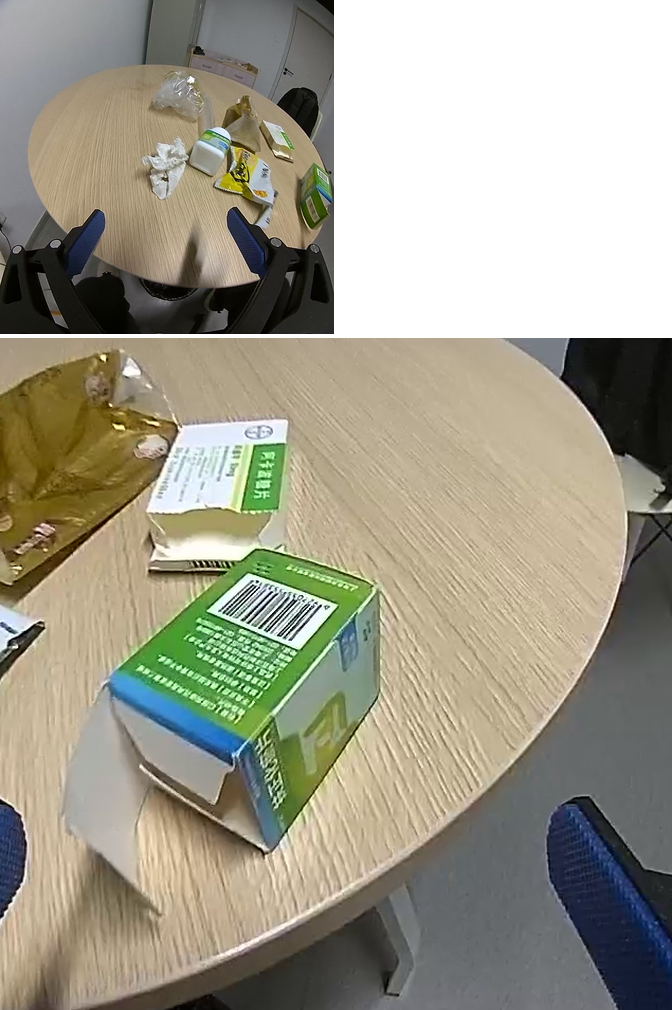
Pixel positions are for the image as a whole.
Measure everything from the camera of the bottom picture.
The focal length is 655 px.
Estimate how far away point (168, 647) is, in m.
0.181
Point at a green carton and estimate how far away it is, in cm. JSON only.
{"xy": [266, 701], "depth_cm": 16.6}
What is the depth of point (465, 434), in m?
0.379
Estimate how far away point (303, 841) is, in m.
0.187
